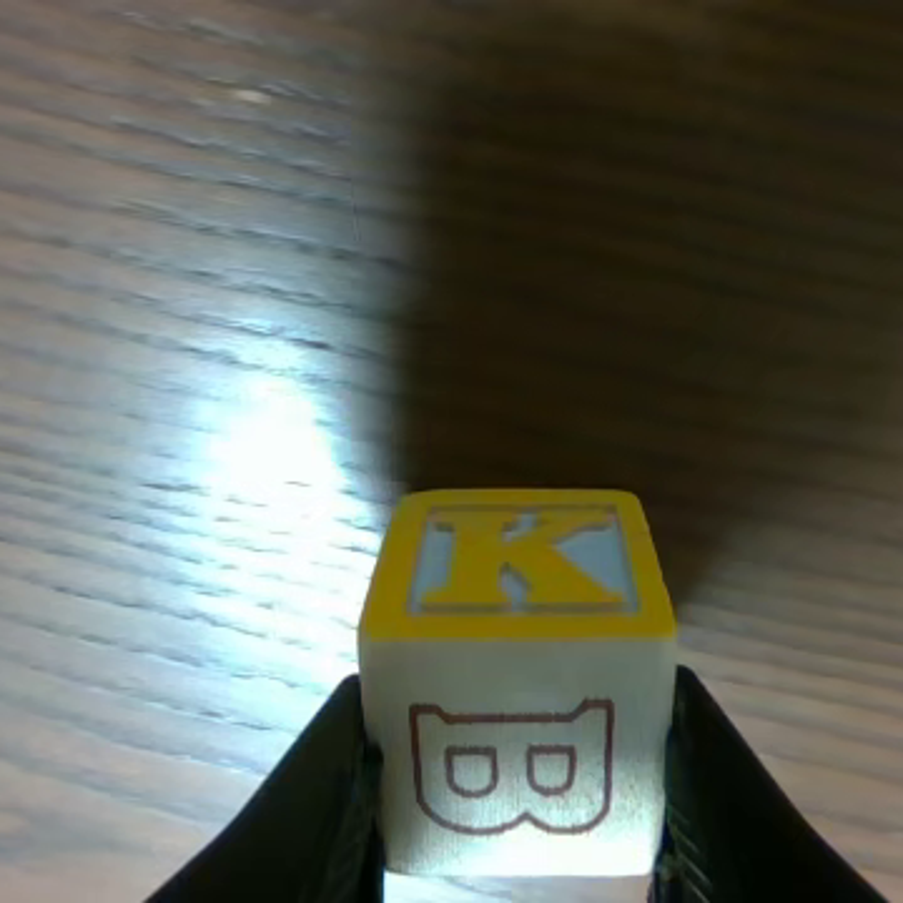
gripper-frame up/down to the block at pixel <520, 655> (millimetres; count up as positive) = 24
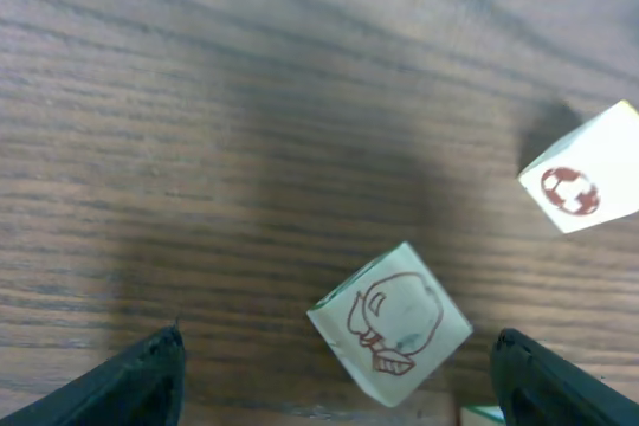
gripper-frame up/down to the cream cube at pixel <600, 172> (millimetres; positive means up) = 29
